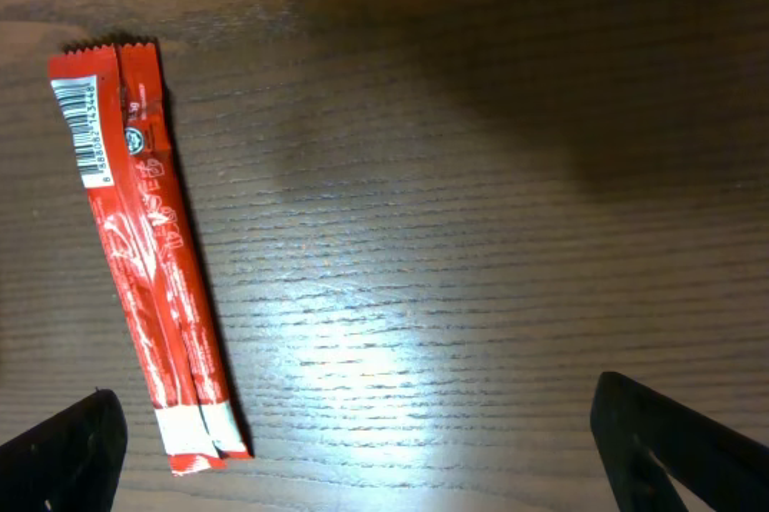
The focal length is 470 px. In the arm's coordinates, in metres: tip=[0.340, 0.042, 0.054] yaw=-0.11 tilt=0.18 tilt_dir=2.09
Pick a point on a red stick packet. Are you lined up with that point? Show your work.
Red stick packet: pixel (108, 83)
Going straight down, the gripper lands at: (368, 302)
Error right in the image ≈ -0.077 m
Error up in the image ≈ 0.070 m
Image right, in the arm's axes = (cos(yaw), sin(yaw)) = (cos(-0.11), sin(-0.11)) = (0.994, -0.110)
Image up, in the arm's axes = (-sin(yaw), cos(yaw)) = (0.110, 0.994)
Move = error right * image right + error up * image up = -0.077 * (0.994, -0.110) + 0.070 * (0.110, 0.994) = (-0.069, 0.078) m
Target = tip + move = (0.340, 0.042) + (-0.069, 0.078) = (0.271, 0.120) m
Length of the move = sqrt((-0.069)^2 + 0.078^2) = 0.104 m
Lined up (within 0.02 m)? 0.104 >= 0.02, so no
